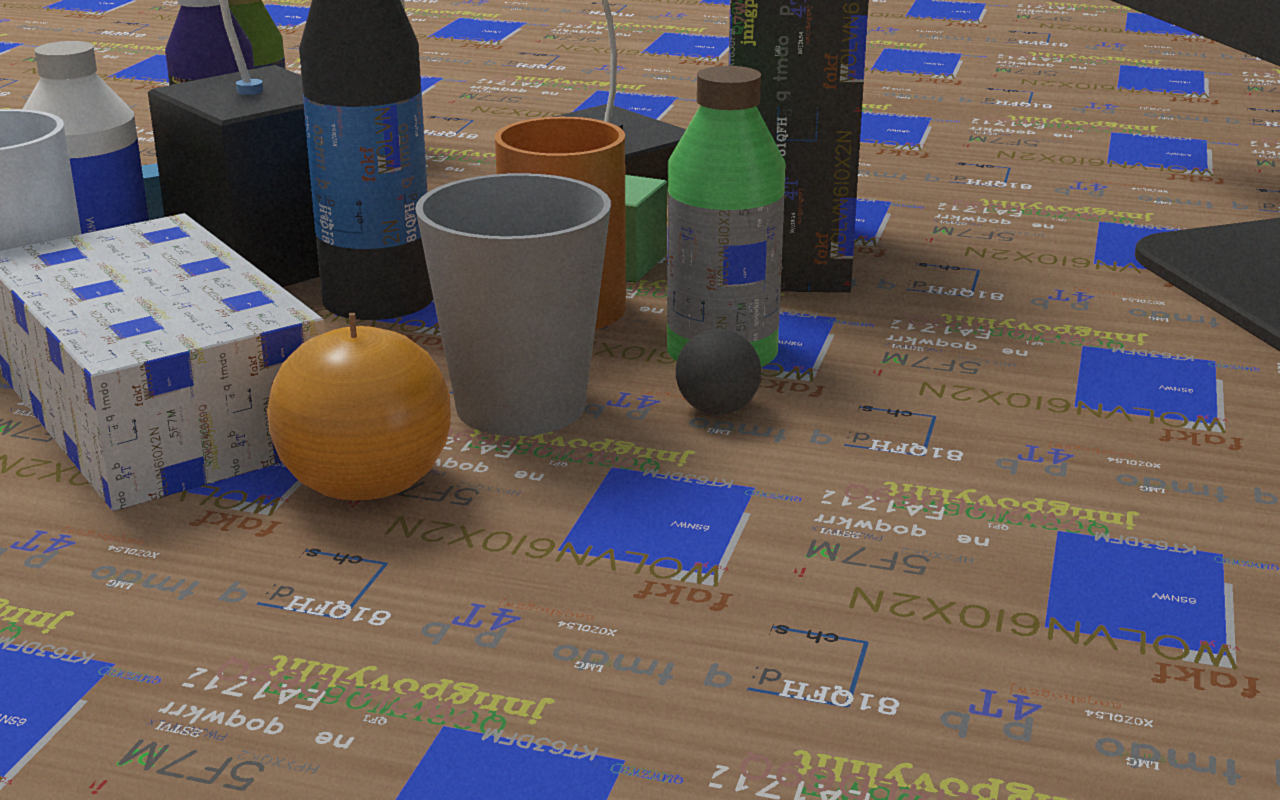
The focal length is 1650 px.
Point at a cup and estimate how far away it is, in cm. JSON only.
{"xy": [516, 295], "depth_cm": 70.9}
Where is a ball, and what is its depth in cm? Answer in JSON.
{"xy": [718, 371], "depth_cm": 74.4}
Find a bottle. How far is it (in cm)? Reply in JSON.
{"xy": [725, 217], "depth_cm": 77.5}
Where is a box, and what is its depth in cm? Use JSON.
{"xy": [148, 354], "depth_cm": 67.8}
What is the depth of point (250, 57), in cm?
100.9
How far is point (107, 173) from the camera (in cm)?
88.4
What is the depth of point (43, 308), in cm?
72.1
